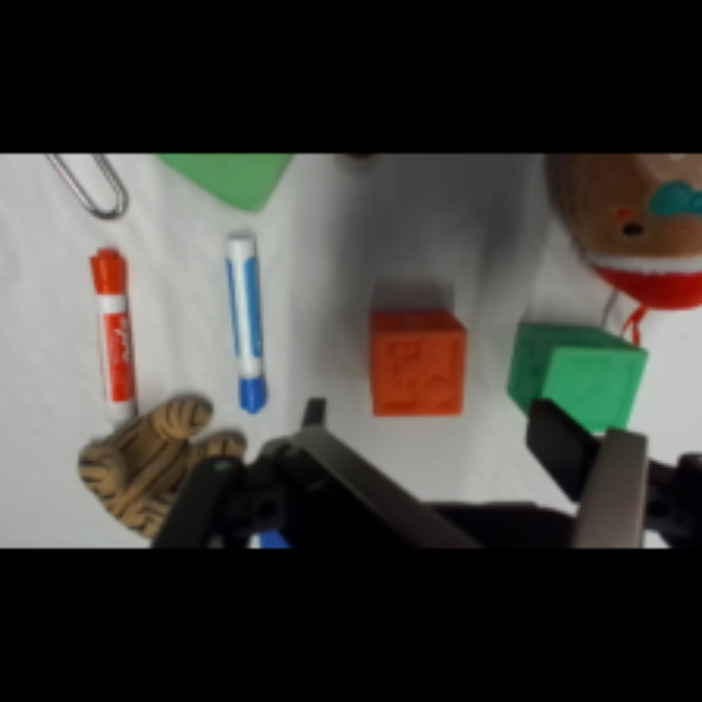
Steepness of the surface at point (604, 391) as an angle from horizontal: 6°
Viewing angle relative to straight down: 18°
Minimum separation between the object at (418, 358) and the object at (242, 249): 7.5 cm
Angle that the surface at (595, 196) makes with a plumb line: 29°
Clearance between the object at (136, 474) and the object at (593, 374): 20.2 cm
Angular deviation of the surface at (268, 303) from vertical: 90°
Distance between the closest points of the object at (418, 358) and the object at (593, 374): 4.8 cm
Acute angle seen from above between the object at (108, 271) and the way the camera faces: 2°
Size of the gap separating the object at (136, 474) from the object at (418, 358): 11.0 cm
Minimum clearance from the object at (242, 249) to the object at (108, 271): 7.4 cm
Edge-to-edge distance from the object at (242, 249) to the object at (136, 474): 2.2 cm
